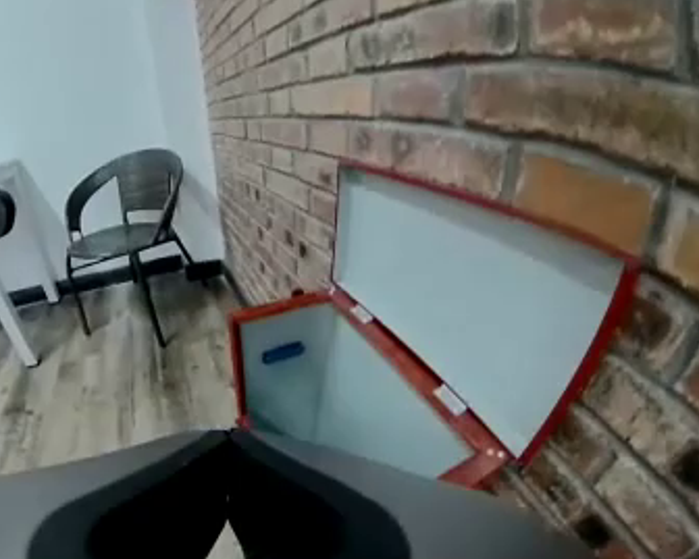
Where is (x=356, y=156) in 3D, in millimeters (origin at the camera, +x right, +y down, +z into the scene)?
(16, -173, 445)

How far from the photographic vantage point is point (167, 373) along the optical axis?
0.921 m

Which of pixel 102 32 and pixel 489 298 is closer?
pixel 489 298

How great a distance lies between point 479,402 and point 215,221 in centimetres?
135.9

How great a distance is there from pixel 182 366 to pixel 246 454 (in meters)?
1.049

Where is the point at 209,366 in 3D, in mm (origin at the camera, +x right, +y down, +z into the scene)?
(-468, 309, 985)

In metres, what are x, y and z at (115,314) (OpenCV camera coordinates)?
(-1.021, 0.166, 1.127)

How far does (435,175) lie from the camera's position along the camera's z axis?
1.130 ft

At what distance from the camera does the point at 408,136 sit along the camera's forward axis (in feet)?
1.175

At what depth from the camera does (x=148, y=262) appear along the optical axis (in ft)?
4.531

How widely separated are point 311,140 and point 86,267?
1357 mm

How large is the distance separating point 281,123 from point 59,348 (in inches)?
48.00

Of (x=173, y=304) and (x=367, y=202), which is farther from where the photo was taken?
(x=173, y=304)

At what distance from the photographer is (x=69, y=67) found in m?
0.789

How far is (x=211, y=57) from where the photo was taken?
2.965ft

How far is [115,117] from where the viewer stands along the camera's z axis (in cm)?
98.4

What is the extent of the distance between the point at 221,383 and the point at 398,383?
71.8cm

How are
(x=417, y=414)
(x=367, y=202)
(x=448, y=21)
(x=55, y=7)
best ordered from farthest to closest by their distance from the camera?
(x=55, y=7) → (x=367, y=202) → (x=417, y=414) → (x=448, y=21)

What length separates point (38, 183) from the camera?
2.952 ft

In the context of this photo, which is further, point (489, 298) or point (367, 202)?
point (367, 202)

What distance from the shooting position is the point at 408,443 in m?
0.418

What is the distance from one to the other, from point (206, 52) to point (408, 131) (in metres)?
1.056

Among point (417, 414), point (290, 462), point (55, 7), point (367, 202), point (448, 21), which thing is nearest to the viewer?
point (290, 462)
